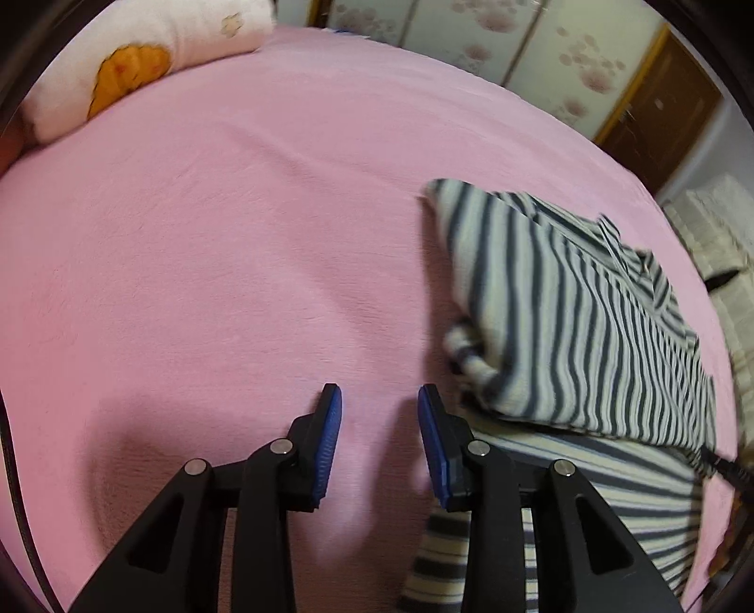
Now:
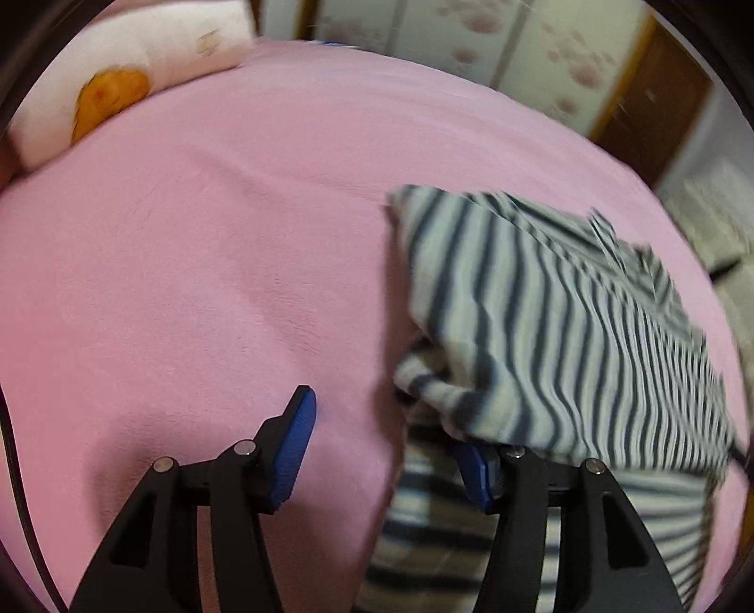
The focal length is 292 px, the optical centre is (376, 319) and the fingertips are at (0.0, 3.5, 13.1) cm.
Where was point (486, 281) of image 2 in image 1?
[513, 274]
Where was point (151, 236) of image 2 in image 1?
[196, 208]
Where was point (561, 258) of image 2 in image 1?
[575, 256]
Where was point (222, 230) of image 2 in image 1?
[271, 208]
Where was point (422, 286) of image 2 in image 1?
[461, 275]
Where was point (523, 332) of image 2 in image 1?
[544, 320]
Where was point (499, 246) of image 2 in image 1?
[522, 241]
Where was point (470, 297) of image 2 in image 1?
[501, 288]
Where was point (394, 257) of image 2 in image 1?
[434, 245]
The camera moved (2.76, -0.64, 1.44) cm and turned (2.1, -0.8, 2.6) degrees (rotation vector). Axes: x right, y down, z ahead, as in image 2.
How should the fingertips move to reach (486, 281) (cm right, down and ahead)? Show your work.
In image 1: (513, 274)
Lens distortion: too large to triangulate
Estimated depth ≈ 15.3 cm
Right of the camera ≈ 6.1 cm
Down from the camera ≈ -2.1 cm
From the fingertips = (right, down, depth) − fingertips = (6.1, -2.1, 15.3) − (0.0, 3.5, 13.1) = (6.1, -5.6, 2.2) cm
Would closing now pinch that exact spot? no
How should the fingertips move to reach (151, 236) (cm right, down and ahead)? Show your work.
In image 1: (196, 208)
Lens distortion: too large to triangulate
Estimated depth ≈ 14.3 cm
Right of the camera ≈ -14.6 cm
Down from the camera ≈ -5.4 cm
From the fingertips = (right, down, depth) − fingertips = (-14.6, -5.4, 14.3) − (0.0, 3.5, 13.1) = (-14.6, -8.9, 1.2) cm
Would closing now pinch that exact spot? no
